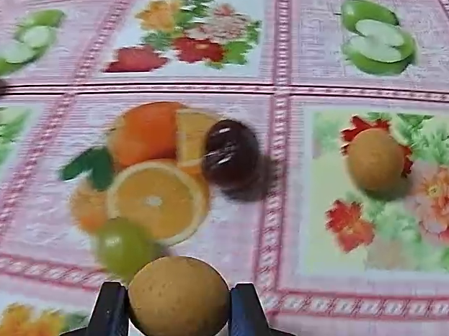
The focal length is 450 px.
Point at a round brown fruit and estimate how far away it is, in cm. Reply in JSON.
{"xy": [178, 300], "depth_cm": 11.3}
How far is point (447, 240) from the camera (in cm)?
15.4
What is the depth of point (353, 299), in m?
0.15
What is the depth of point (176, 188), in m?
0.20
